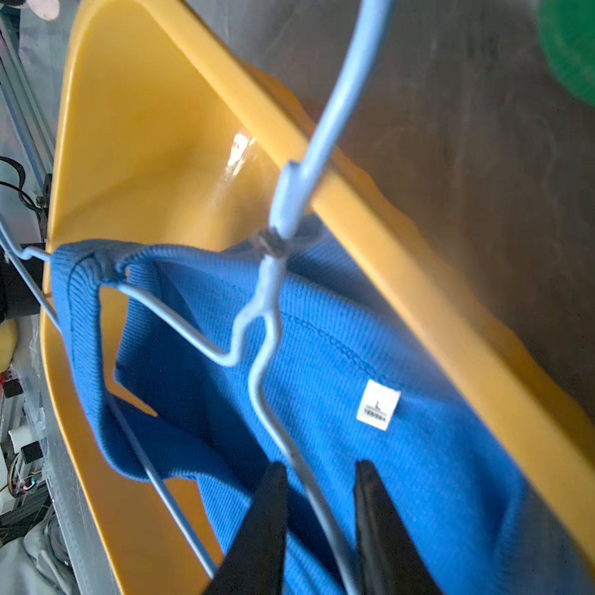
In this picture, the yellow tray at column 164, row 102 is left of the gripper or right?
left
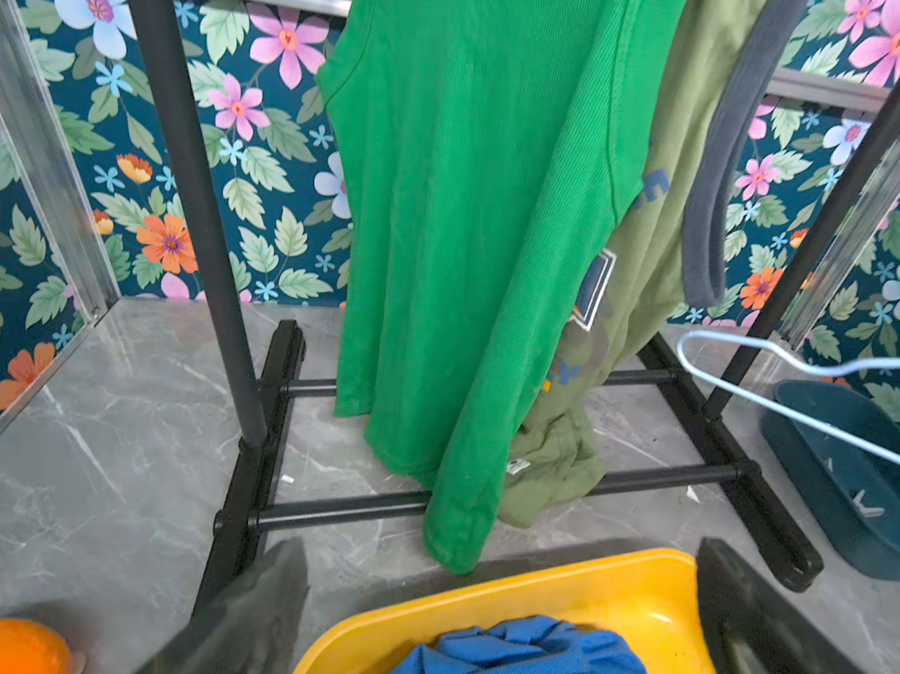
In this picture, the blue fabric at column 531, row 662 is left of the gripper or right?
right
